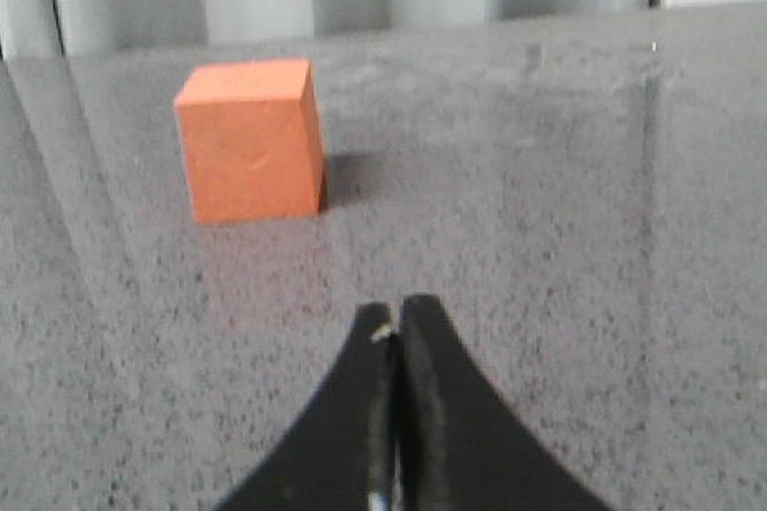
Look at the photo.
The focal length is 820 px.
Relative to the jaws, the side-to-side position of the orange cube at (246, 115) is 7.4 cm left.
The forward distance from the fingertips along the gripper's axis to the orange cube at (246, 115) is 26.2 cm.
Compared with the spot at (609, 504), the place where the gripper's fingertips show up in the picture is higher.
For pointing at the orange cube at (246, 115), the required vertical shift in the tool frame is down.
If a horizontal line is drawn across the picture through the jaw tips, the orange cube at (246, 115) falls above it.
